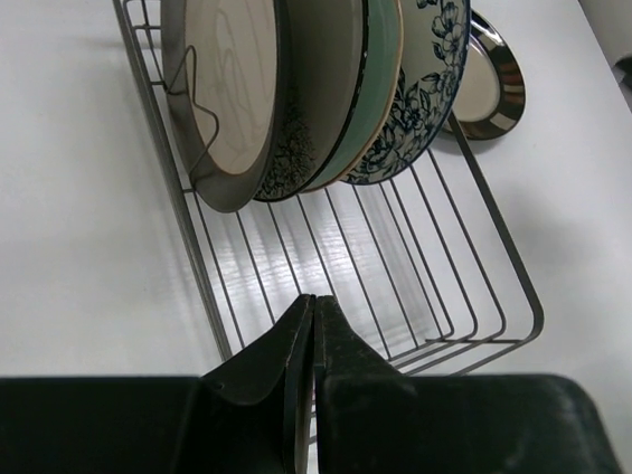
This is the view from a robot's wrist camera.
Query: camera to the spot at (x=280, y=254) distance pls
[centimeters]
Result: ~40.1 centimeters.
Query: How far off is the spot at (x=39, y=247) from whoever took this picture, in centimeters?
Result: ~34.0 centimeters.
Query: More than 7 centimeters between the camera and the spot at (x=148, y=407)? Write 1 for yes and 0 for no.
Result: 0
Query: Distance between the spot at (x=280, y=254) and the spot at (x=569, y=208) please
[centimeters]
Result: ~40.5 centimeters.
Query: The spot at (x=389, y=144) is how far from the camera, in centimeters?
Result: ~33.7 centimeters.
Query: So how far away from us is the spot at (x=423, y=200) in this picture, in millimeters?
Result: ~482 millimeters.
